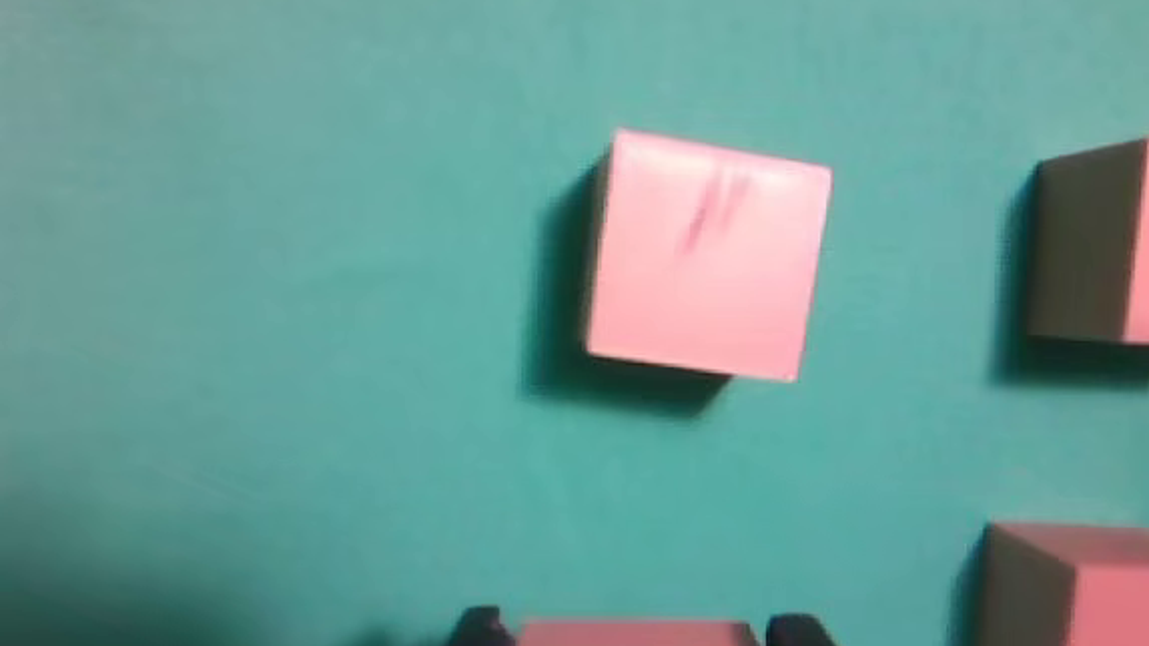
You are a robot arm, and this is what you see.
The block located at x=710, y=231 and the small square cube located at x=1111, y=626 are 9 centimeters apart.
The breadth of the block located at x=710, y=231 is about 3 centimeters.
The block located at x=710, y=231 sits 13 centimeters from the camera.
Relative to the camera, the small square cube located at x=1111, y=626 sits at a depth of 15 centimeters.
